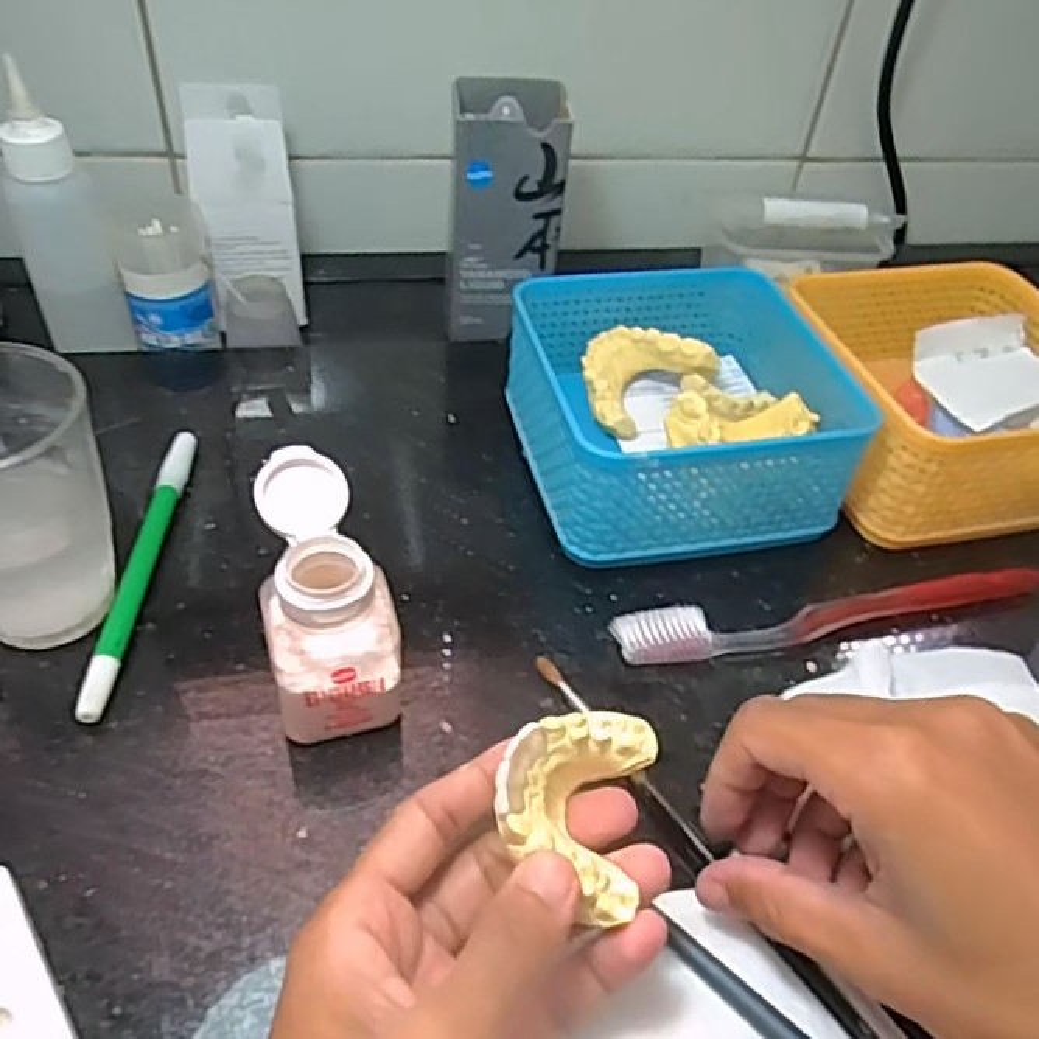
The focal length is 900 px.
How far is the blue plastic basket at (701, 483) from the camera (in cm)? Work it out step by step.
Edges: (510, 417), (879, 417)
True span across the line of sight ≈ 16.9 cm
Span in pixels = 879 - 510 = 369 px
Depth = focal length × true span / span in pixels = 900 × 16.9 / 369 = 41.2 cm
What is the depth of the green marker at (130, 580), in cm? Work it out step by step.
Edges: (189, 432), (84, 724)
True span across the line of sight ≈ 12.2 cm
Span in pixels = √((189 - 84)² + (724 - 432)²) = 310 px
Depth = focal length × true span / span in pixels = 900 × 12.2 / 310 = 35.4 cm
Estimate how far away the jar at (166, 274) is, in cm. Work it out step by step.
Edges: (153, 198), (176, 350)
True span across the line of sight ≈ 8.0 cm
Span in pixels = √((176 - 153)² + (350 - 198)²) = 154 px
Depth = focal length × true span / span in pixels = 900 × 8.0 / 154 = 46.8 cm
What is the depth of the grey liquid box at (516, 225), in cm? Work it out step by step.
Edges: (510, 77), (503, 340)
True span across the line of sight ≈ 13.8 cm
Span in pixels = √((510 - 503)² + (340 - 77)²) = 263 px
Depth = focal length × true span / span in pixels = 900 × 13.8 / 263 = 47.2 cm
